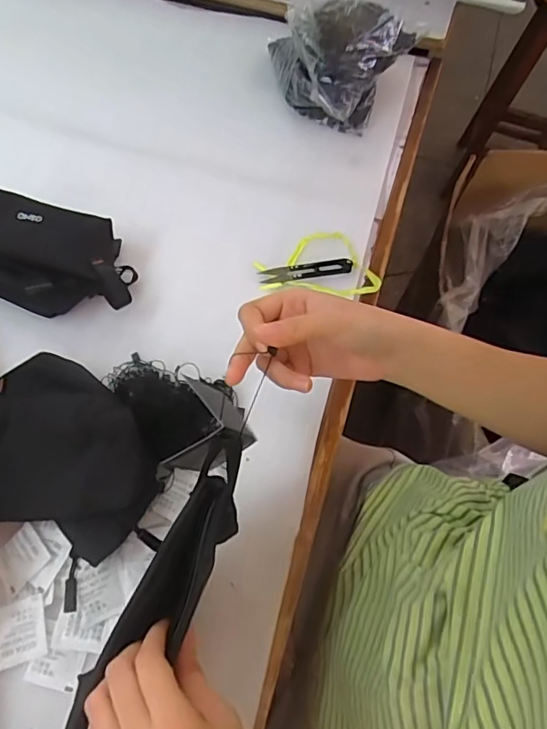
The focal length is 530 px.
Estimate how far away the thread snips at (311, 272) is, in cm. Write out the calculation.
Endpoints: (259, 278), (353, 264)
Real span ~ 10.6 cm
Span in the image = sqrt((353 - 259)**2 + (278 - 264)**2) = 95 px
Depth = focal length * real span / span in the image = 530 * 10.6 / 95 = 59.1 cm
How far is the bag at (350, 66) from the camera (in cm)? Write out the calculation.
Endpoints: (369, 1), (300, 115)
Real span ~ 17.7 cm
Span in the image = sqrt((369 - 300)**2 + (115 - 1)**2) = 133 px
Depth = focal length * real span / span in the image = 530 * 17.7 / 133 = 70.5 cm
